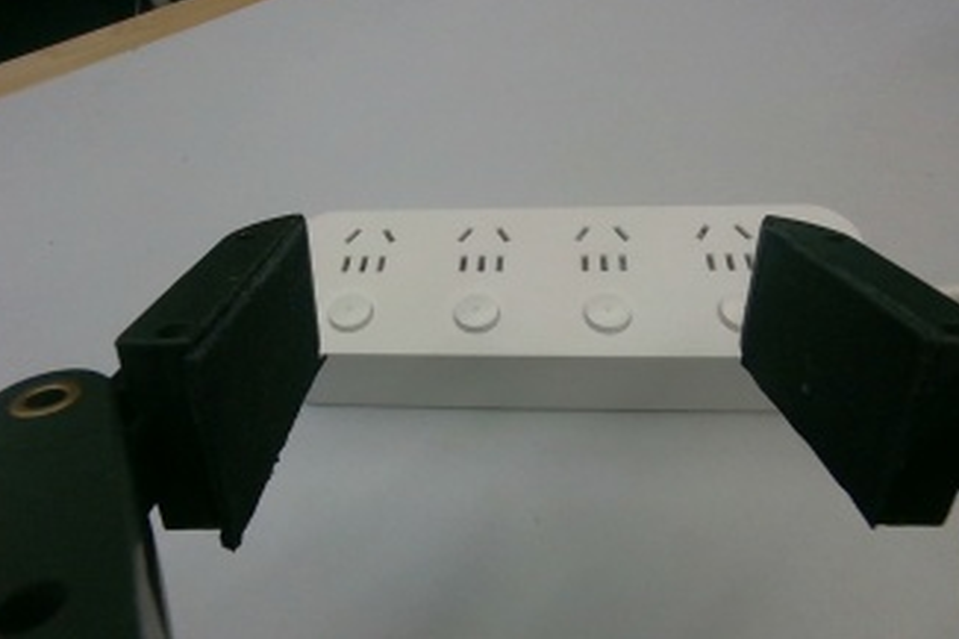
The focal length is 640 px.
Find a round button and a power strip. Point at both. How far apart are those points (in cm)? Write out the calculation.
Round button: at (607, 310), depth ~ 20.2 cm
Power strip: at (498, 307), depth ~ 20.7 cm
Difference across the image ~ 3.4 cm
Depth difference = 20.7 - 20.2 = 0.5 cm
Total distance = sqrt(difference across the image**2 + depth difference**2) = sqrt(3.4**2 + 0.5**2) = 3.4 cm
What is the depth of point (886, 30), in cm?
35.7
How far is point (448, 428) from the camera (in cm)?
21.5
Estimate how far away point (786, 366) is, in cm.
9.8
